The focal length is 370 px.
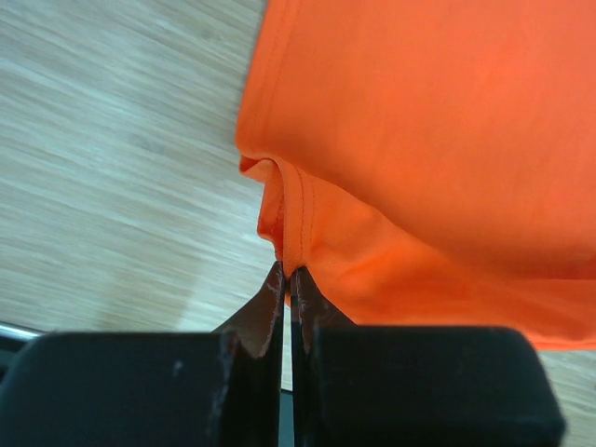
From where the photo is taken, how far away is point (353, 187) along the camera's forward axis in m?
0.235

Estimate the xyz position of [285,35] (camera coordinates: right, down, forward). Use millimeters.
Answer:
(-7, -103, 197)

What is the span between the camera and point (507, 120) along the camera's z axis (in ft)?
0.759

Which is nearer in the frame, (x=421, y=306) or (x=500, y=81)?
(x=500, y=81)

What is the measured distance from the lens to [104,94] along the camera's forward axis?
19.7cm

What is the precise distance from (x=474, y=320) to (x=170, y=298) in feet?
0.697

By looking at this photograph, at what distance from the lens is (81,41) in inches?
7.31

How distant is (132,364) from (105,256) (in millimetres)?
231

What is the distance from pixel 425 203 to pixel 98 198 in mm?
208

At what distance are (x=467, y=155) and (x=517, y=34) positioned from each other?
7.3cm

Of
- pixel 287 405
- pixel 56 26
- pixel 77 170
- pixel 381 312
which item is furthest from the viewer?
pixel 381 312

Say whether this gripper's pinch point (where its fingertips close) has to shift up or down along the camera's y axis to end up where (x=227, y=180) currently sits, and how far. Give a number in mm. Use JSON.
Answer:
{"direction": "up", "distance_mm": 46}

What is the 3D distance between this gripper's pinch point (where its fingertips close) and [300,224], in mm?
28

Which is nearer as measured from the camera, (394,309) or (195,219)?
(195,219)

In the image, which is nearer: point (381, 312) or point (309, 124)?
point (309, 124)

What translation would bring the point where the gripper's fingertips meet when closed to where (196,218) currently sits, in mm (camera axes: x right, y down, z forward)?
(-61, -23, 83)

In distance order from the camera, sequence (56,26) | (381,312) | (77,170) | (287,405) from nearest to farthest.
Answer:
(287,405), (56,26), (77,170), (381,312)

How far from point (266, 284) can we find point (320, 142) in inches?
5.03

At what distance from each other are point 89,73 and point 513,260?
301 mm

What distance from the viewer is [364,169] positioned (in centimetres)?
23.2

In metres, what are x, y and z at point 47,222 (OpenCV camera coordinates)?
(-0.153, -0.002, 0.220)

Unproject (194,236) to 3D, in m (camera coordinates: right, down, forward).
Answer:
(-0.068, 0.007, 0.237)

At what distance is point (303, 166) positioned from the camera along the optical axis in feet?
0.740

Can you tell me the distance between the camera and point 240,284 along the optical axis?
256 mm

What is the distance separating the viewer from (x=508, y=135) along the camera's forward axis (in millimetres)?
235

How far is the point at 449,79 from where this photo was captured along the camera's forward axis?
0.711ft

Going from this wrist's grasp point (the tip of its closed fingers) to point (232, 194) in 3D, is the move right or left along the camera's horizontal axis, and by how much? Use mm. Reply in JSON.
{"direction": "left", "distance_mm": 38}
